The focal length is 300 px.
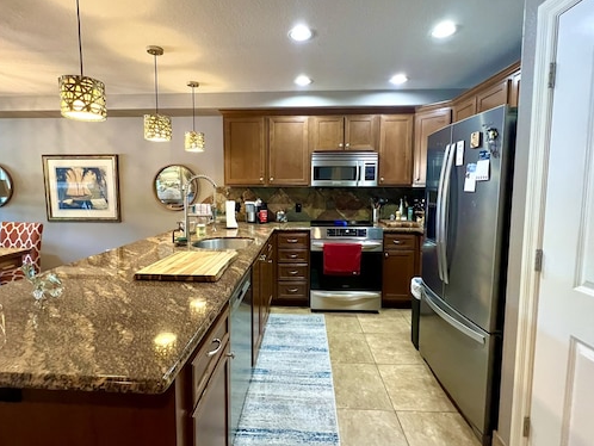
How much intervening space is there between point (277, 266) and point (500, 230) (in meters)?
2.34

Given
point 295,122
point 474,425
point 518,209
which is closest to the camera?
point 518,209

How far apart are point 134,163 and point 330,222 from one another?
9.33 ft

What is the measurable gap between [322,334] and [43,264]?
4.20 metres

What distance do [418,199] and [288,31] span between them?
2.63m

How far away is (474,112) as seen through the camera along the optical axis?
8.99 ft

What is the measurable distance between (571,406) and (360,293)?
225 cm

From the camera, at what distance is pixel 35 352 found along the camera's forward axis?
0.78 meters

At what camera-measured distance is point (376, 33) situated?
86.1 inches

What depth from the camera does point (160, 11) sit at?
1842 mm

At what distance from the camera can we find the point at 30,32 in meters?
2.08

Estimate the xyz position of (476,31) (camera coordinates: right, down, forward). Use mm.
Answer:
(1299, -1395, 2185)

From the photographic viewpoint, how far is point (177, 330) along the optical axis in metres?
0.92

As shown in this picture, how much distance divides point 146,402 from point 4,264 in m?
3.03

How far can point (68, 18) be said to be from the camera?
6.22 ft

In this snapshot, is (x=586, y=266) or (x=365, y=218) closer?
(x=586, y=266)

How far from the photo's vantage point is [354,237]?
3.38 meters

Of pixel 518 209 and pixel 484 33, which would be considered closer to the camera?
pixel 518 209

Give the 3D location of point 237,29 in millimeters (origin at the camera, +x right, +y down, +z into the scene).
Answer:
(-424, -1381, 2086)

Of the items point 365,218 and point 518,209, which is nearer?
point 518,209

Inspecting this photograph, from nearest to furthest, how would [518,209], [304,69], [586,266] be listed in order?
[586,266]
[518,209]
[304,69]

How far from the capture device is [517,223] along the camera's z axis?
143cm

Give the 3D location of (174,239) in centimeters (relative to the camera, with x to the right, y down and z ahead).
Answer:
(-96, 12, 231)
